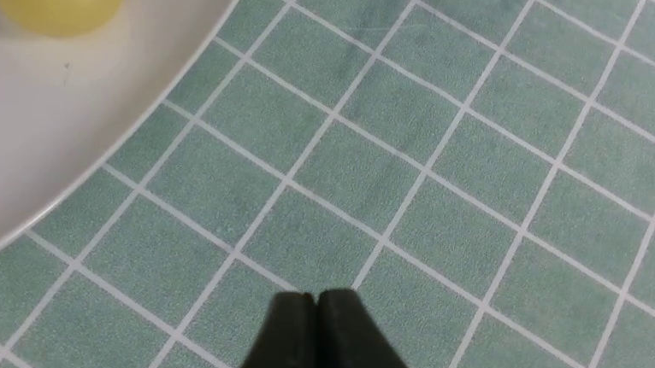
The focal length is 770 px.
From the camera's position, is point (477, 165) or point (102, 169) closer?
point (102, 169)

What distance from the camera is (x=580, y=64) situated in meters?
0.38

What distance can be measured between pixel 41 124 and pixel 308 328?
253mm

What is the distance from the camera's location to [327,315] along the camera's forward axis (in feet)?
0.34

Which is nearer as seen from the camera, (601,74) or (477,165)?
(477,165)

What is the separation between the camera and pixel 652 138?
36.8 centimetres

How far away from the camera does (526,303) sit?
0.33m

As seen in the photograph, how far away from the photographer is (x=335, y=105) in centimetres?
35.2

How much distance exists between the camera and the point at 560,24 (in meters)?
0.39

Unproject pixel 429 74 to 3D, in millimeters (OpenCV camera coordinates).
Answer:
(48, -52, 366)

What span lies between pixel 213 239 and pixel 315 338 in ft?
0.73

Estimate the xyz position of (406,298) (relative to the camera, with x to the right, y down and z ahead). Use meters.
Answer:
(0.032, 0.046, 0.318)

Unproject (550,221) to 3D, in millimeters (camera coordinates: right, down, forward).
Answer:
(96, 16, 342)

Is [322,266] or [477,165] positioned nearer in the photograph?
[322,266]

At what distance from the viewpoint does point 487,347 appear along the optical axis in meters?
0.32

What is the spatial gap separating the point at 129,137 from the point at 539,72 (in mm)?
194

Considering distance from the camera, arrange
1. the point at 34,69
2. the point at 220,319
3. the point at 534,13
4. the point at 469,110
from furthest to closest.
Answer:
1. the point at 534,13
2. the point at 469,110
3. the point at 34,69
4. the point at 220,319

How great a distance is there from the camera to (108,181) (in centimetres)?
32.0

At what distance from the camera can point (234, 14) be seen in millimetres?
364

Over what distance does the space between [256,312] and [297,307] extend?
7.98 inches

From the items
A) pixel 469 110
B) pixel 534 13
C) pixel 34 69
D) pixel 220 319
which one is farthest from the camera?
pixel 534 13

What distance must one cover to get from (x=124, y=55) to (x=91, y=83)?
0.78 inches
